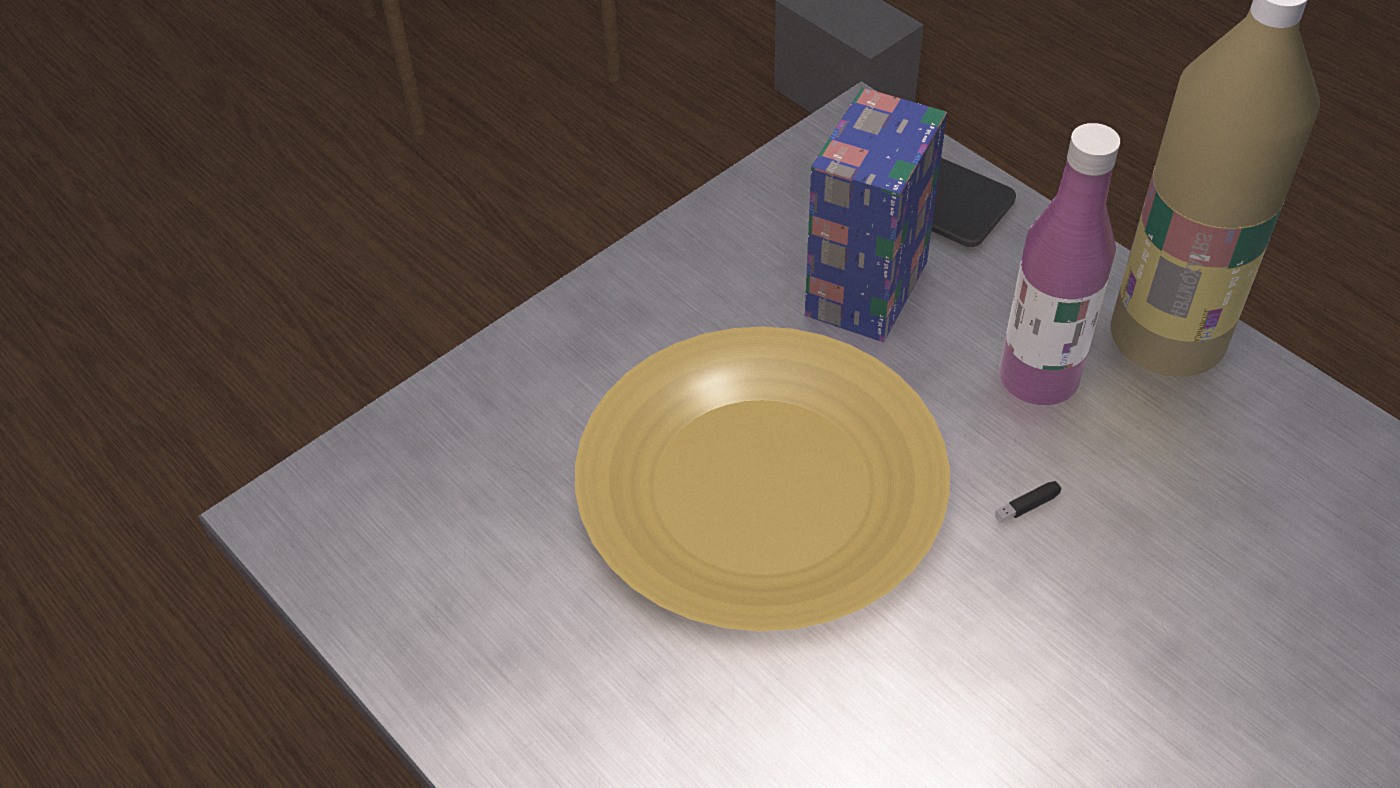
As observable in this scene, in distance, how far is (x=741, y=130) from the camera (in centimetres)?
268.6

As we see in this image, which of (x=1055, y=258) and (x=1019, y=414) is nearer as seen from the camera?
(x=1055, y=258)

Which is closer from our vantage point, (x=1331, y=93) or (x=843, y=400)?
(x=843, y=400)

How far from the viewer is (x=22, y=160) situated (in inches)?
105.71

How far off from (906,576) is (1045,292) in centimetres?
21.5

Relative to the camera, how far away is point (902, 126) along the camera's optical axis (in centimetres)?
105.3

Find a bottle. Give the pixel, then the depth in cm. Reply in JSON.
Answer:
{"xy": [1063, 276], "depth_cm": 98.5}

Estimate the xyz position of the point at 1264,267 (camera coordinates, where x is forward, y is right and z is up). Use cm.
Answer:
(244.0, 93.1, 20.9)

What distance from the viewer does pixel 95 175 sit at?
2.655 metres

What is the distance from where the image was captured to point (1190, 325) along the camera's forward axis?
1.060 meters

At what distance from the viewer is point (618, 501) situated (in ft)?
3.379

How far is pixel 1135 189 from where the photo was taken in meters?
2.563

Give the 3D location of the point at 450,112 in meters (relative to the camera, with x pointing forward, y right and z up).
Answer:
(2.738, -0.462, 0.521)

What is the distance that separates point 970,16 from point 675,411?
6.619ft

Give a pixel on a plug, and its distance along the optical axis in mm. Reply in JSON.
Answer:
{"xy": [1028, 501], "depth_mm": 1024}

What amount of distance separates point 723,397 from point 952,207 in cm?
27.1

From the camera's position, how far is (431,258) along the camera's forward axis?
2.502 m

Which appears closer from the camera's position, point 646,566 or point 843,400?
point 646,566

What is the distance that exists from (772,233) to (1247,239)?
14.86 inches
